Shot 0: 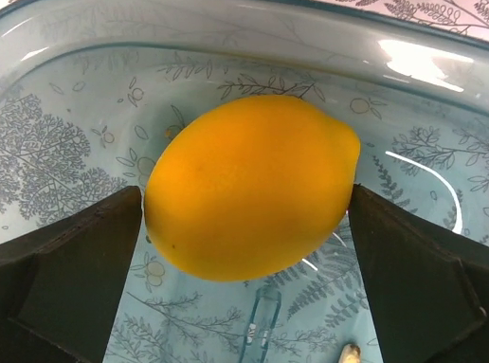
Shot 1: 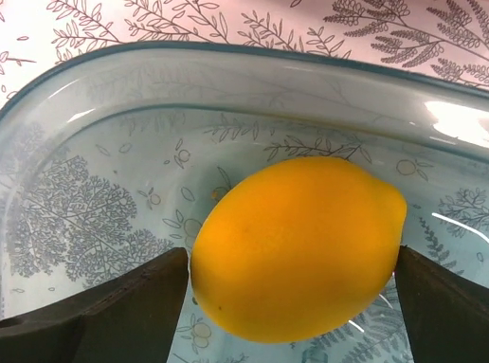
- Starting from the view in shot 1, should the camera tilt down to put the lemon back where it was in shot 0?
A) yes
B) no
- A) yes
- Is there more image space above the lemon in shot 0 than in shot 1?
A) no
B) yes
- A) no
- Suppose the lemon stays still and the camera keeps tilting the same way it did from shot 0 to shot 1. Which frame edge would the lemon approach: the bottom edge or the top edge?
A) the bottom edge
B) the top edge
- A) the bottom edge
